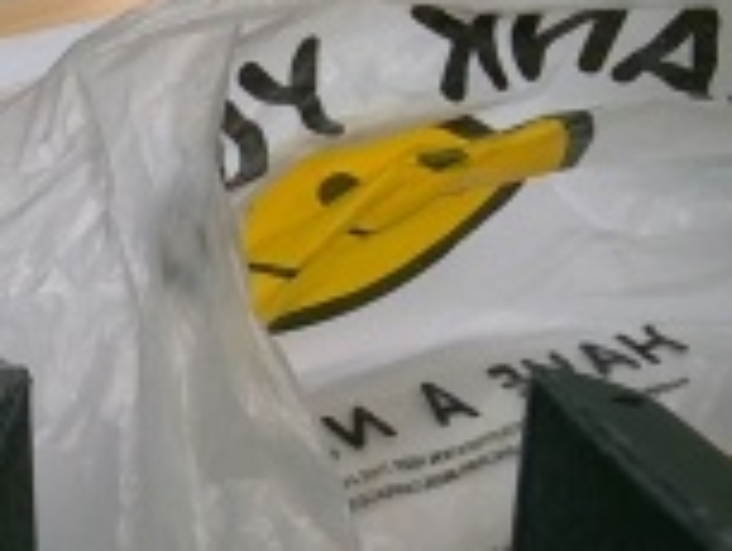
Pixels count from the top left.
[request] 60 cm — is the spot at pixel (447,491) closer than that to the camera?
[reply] Yes.
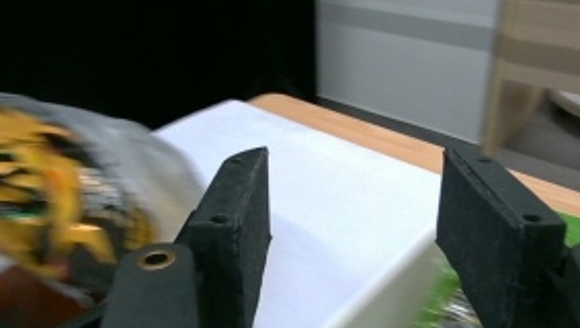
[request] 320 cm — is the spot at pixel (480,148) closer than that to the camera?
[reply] Yes.
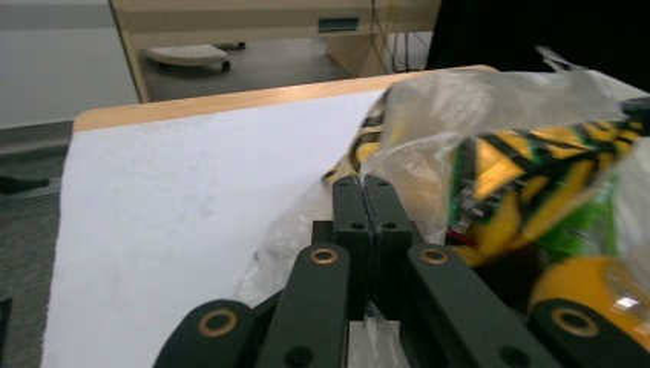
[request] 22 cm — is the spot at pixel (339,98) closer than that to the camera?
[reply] No.
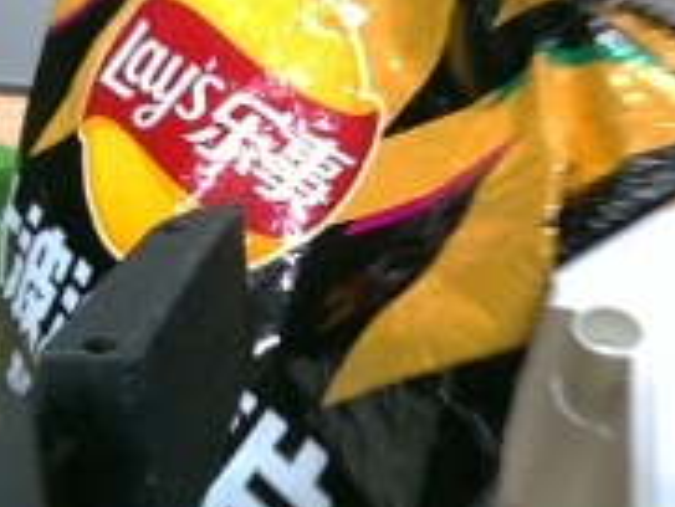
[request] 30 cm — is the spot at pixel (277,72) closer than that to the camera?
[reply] Yes.
